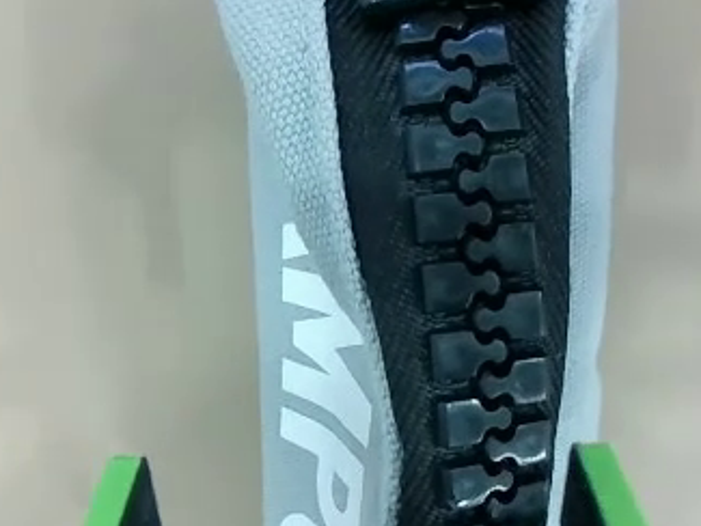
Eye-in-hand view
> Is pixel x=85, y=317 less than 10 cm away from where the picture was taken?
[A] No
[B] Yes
A
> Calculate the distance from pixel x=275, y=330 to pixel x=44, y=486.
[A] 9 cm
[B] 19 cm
A
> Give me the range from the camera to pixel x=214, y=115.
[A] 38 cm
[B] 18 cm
B
